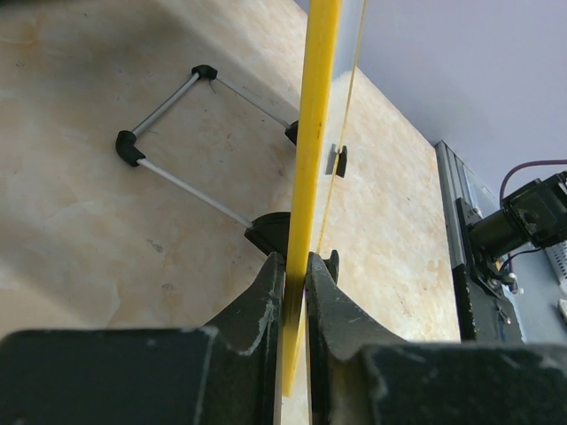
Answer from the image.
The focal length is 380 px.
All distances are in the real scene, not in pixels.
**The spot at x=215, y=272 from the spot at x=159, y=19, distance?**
My estimate is 0.25m.

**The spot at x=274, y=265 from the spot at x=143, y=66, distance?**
My estimate is 0.23m.

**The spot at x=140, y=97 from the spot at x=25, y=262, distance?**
My estimate is 0.15m.

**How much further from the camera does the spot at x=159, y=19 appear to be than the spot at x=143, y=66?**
The spot at x=159, y=19 is farther by 0.05m.

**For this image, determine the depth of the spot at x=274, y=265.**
0.14m.

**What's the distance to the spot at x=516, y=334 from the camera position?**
The spot at x=516, y=334 sits about 0.49m away.

